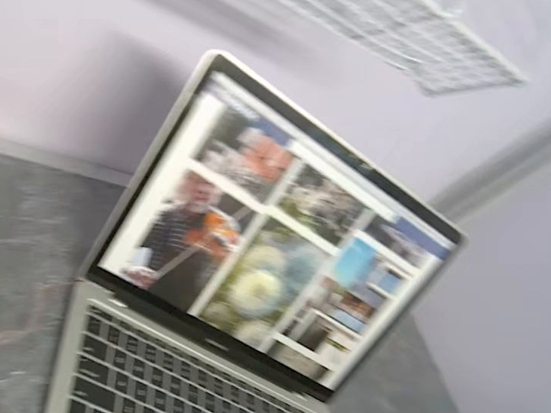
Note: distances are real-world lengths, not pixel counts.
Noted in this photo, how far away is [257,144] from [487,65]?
0.508ft

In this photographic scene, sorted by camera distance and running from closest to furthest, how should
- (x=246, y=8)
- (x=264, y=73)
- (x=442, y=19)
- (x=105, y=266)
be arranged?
(x=442, y=19), (x=105, y=266), (x=246, y=8), (x=264, y=73)

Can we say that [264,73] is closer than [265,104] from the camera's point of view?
No

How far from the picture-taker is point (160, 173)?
42.1 cm

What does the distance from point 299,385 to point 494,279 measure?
16.52 inches

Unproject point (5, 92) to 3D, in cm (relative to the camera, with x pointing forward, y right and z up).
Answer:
(44.9, -25.0, 10.4)

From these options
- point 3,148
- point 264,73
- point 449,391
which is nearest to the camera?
point 3,148

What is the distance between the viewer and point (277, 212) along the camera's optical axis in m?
0.474

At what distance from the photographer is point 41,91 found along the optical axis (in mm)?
468

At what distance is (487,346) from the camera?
0.834m

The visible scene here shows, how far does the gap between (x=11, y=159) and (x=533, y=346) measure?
70.9 centimetres

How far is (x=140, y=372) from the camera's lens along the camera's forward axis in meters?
0.414

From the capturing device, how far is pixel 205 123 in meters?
0.423

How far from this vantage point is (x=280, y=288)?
1.642 feet

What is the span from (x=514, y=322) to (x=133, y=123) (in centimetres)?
59.1

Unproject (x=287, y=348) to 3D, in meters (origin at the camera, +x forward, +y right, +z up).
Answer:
(0.527, 0.009, -0.132)

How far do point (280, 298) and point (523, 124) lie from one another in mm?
495

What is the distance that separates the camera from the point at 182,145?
1.381ft

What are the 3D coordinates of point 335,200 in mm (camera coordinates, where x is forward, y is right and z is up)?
(491, 45, 3)

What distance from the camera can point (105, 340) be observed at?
1.334 feet

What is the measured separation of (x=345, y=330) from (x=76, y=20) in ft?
1.221

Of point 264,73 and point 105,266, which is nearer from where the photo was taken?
point 105,266

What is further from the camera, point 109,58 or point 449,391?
point 449,391
